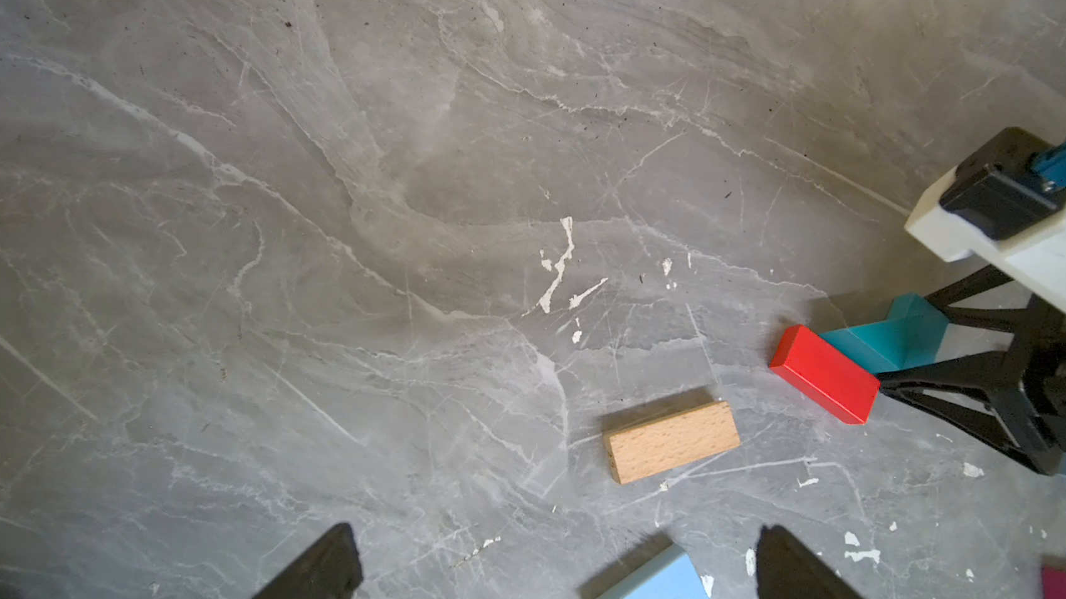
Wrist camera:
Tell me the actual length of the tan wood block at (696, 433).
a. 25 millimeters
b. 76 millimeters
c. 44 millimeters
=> b
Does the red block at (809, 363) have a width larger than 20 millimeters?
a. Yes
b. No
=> a
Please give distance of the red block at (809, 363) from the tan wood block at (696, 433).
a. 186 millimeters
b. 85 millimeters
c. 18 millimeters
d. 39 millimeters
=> b
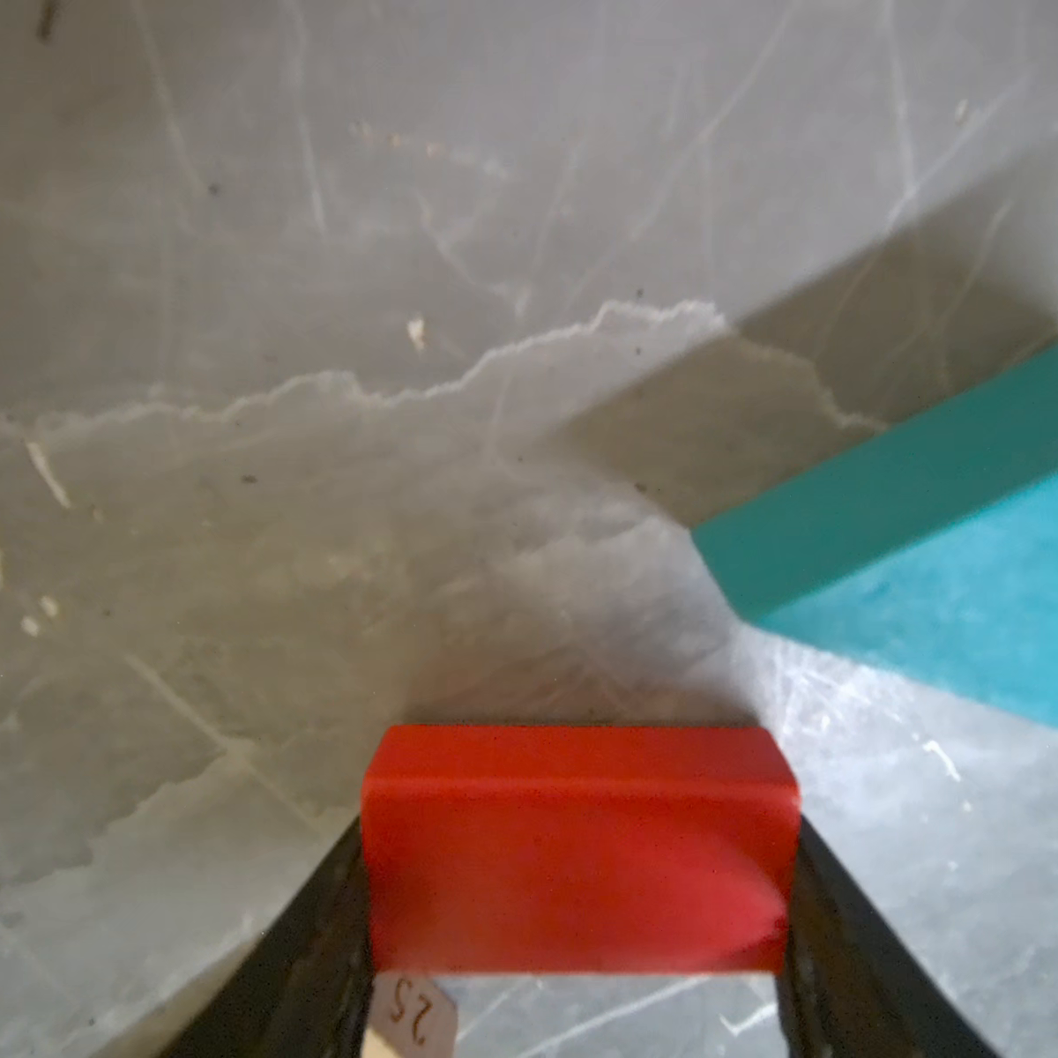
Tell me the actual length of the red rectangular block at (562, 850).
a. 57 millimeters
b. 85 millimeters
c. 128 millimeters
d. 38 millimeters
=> a
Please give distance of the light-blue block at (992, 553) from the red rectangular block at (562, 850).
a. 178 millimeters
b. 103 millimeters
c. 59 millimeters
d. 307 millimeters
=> c
